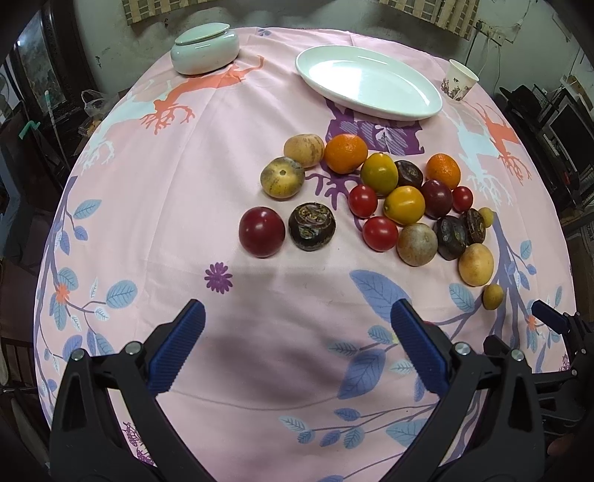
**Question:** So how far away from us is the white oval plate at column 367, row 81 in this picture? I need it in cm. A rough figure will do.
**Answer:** 32

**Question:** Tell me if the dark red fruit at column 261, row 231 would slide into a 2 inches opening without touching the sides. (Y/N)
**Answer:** Y

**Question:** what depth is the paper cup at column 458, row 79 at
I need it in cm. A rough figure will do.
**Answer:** 28

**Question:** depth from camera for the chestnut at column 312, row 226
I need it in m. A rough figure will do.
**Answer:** 0.19

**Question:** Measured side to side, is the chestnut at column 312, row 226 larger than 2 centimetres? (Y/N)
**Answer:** Y

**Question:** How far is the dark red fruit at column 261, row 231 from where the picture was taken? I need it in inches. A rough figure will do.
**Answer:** 7

